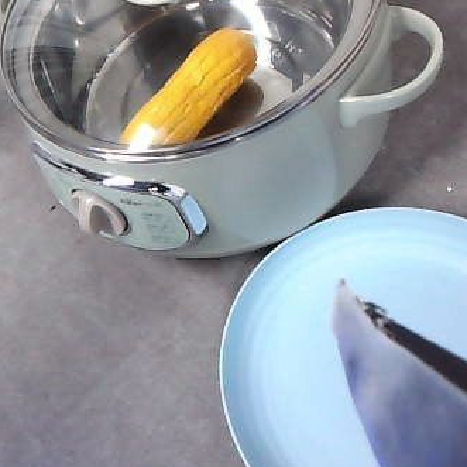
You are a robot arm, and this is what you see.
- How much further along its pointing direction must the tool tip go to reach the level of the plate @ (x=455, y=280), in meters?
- About 0.221 meters
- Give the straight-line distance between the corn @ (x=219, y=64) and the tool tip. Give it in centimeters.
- About 30.7 centimeters
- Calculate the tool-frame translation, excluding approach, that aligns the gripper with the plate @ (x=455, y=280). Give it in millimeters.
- 188 millimeters to the right, then 116 millimeters down
